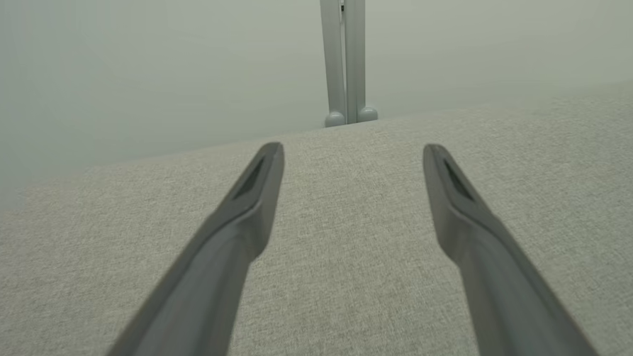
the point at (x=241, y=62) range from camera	593 millimetres
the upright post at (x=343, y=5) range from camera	565 millimetres
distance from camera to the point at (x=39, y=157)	634 millimetres
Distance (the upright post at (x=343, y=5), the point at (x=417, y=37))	157 millimetres
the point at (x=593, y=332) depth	167 millimetres
